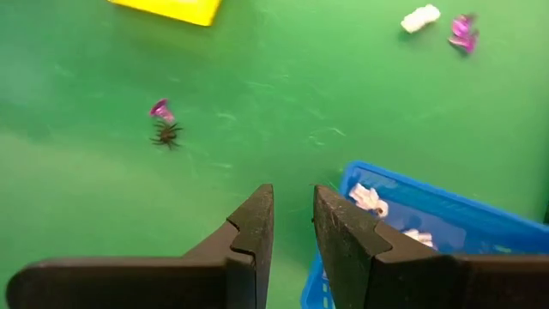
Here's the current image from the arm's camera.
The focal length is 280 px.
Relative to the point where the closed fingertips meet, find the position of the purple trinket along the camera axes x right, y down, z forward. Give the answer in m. 0.174, -0.136, 0.157
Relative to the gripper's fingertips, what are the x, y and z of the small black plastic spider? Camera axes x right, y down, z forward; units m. -0.121, -0.038, 0.176
